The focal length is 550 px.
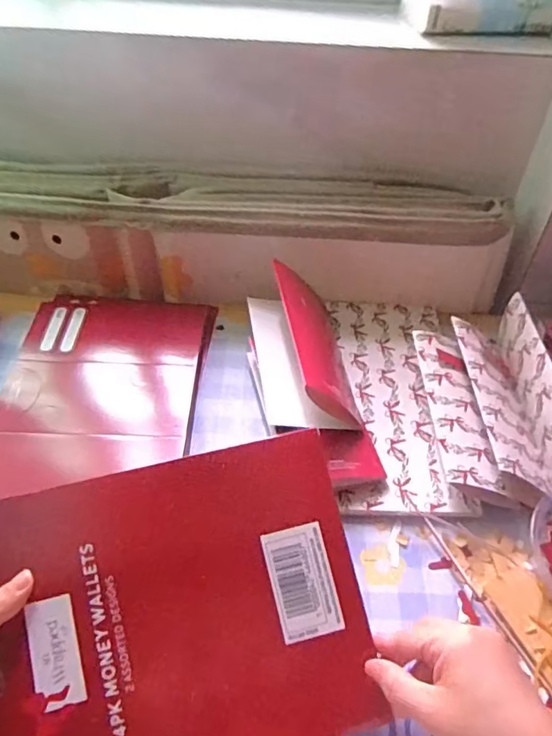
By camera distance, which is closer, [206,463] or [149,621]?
[149,621]

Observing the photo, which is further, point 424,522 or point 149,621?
point 424,522

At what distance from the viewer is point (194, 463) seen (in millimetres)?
362

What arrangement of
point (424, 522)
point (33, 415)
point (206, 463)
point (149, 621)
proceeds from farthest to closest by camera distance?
point (33, 415) → point (424, 522) → point (206, 463) → point (149, 621)

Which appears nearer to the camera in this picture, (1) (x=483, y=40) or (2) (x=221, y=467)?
(2) (x=221, y=467)

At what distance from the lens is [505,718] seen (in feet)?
0.858

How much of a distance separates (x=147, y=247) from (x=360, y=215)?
0.222 m

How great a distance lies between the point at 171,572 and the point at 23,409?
0.249m

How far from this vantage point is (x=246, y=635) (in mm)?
332

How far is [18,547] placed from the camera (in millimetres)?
326

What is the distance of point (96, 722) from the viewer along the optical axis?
0.995ft

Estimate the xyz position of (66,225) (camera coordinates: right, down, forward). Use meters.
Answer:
(-0.213, -0.142, 0.576)

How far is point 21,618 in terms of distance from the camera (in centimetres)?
31.5

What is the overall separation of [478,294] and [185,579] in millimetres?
447

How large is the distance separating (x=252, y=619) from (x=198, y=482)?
0.095 m

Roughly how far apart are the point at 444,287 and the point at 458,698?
43.7 cm

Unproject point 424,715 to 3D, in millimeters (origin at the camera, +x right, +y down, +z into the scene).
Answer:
(80, 188, 276)

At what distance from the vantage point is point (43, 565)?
32.8 centimetres

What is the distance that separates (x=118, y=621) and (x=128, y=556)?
3.9cm

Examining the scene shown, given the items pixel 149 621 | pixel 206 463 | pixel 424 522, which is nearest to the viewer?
pixel 149 621

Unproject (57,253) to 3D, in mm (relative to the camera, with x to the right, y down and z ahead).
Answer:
(-229, -118, 593)

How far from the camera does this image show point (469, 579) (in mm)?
397

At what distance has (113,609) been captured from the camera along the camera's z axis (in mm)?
326
